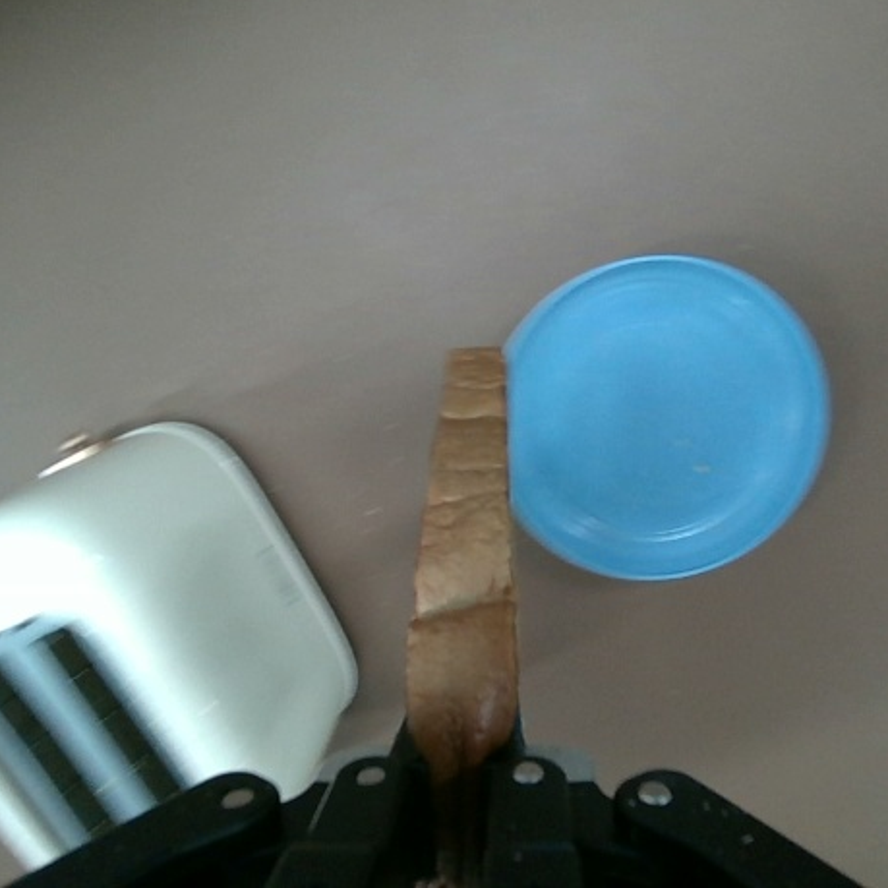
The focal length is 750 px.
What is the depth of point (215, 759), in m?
0.353
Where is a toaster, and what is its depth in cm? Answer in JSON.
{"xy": [117, 637], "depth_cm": 33.7}
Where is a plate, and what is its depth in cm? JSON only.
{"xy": [668, 389], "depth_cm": 45.8}
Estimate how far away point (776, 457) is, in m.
0.461
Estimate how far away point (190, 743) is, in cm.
34.8
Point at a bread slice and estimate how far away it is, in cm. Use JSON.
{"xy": [461, 631], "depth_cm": 13.1}
